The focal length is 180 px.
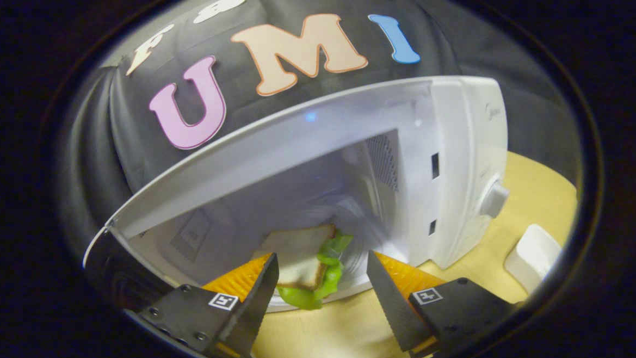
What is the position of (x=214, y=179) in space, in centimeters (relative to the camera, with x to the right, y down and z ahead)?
(-5.9, 0.0, 8.6)

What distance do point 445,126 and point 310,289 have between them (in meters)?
0.203

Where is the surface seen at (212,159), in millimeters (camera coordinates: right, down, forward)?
(-57, -12, 81)

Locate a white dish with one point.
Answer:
[533, 254]

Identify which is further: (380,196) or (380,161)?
(380,196)

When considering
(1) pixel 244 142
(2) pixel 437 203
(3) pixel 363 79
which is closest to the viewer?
(1) pixel 244 142

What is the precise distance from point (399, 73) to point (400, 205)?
588 mm

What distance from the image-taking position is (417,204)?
0.133 m

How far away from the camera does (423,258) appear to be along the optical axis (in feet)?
0.571

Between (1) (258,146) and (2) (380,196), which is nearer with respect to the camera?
(1) (258,146)

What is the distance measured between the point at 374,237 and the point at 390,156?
0.157 metres

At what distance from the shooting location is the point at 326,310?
0.173m

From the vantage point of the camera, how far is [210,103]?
39.4 cm

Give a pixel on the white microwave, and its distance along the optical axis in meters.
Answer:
(460,162), 0.098 meters

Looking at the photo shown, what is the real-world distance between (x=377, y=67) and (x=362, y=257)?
23.71 inches

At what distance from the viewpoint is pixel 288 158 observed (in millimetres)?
91

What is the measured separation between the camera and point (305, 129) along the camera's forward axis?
8.6 cm

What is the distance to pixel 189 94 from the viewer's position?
361 millimetres

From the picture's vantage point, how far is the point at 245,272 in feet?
0.310
